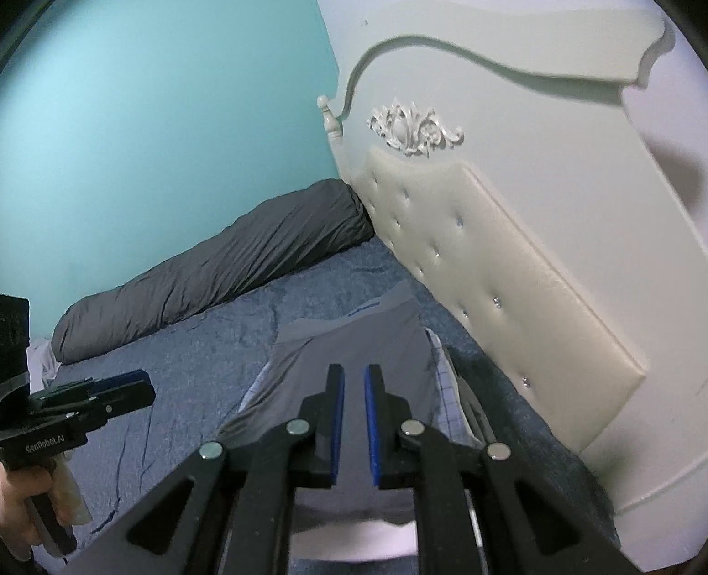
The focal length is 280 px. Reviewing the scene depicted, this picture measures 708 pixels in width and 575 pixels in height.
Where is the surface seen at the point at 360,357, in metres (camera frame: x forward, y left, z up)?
(0.245, -0.006, -0.062)

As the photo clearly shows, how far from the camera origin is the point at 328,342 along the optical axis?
286mm

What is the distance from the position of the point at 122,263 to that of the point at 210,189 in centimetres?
59.7

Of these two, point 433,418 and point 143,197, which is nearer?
point 433,418

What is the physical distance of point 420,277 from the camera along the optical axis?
0.664 meters

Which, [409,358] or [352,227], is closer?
[409,358]

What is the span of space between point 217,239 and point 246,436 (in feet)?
3.118

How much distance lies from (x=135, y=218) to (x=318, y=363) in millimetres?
1257

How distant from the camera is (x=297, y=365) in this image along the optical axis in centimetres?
26.8

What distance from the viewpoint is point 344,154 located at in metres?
0.969

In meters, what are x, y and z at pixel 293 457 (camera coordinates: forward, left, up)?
(0.065, 0.017, -0.046)

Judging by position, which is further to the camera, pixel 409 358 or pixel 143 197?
pixel 143 197

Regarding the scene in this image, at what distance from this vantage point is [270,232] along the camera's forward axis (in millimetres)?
903

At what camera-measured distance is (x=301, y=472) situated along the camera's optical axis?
0.061 m

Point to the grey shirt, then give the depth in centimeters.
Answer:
(354, 343), 26.7 centimeters

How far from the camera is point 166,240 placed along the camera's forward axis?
106.6 cm

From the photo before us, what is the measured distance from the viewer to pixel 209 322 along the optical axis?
0.855m

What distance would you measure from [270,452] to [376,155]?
682 mm
